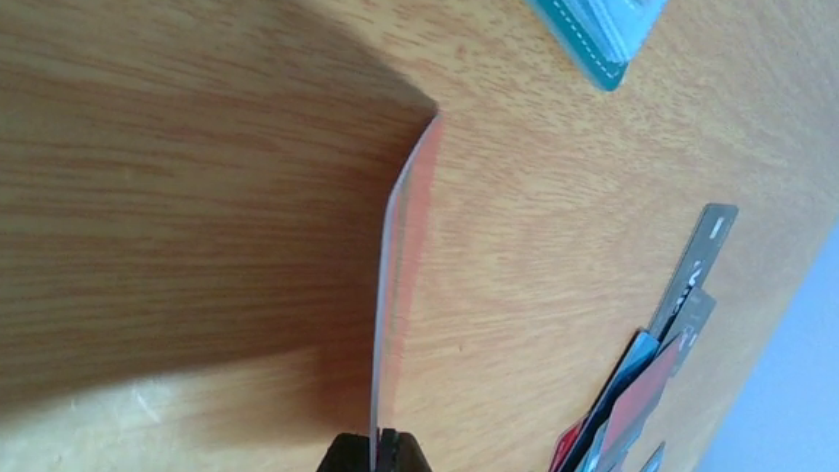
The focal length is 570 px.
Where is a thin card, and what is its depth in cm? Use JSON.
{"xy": [717, 218], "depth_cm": 26.8}
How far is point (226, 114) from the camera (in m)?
0.079
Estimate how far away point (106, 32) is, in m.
0.065
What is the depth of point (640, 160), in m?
0.182
